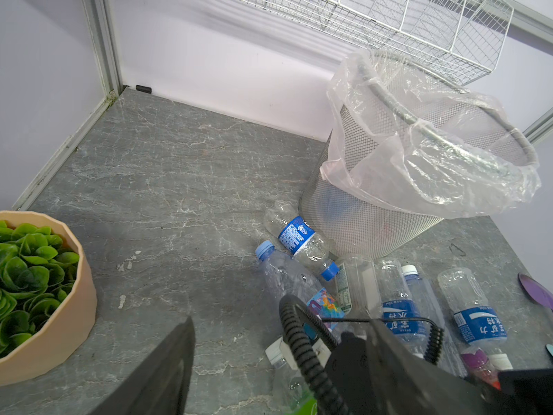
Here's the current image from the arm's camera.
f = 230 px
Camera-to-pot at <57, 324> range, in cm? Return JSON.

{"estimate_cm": 19.8}

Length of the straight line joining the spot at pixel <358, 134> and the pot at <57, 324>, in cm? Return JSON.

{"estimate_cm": 34.7}

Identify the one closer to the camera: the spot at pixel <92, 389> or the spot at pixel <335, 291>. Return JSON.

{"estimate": "spot at pixel <92, 389>"}

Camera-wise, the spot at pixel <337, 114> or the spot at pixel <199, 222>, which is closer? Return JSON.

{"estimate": "spot at pixel <337, 114>"}

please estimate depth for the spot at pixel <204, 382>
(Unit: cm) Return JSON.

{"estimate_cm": 29.5}

